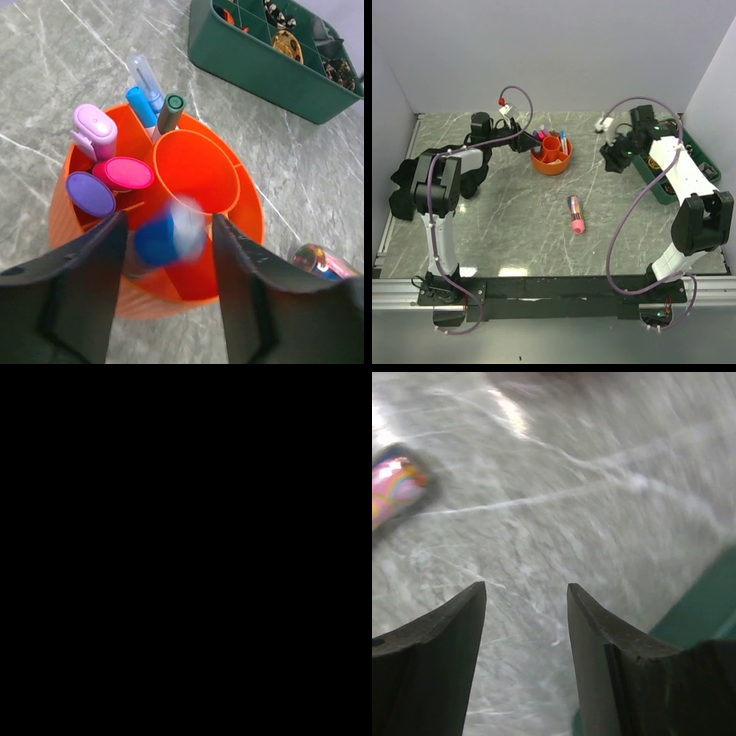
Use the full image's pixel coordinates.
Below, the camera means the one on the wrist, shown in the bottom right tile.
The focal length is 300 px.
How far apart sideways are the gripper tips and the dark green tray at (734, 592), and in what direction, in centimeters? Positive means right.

17.1

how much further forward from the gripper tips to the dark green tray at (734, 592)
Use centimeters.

5.2

